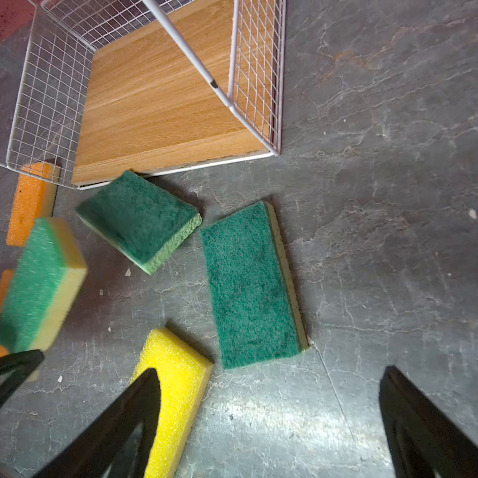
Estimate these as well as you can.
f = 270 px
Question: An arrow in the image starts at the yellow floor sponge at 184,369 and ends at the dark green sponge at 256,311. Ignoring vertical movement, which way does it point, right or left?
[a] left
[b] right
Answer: b

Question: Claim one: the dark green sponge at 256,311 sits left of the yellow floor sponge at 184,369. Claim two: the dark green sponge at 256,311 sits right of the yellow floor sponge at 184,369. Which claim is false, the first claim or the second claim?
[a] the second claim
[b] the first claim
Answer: b

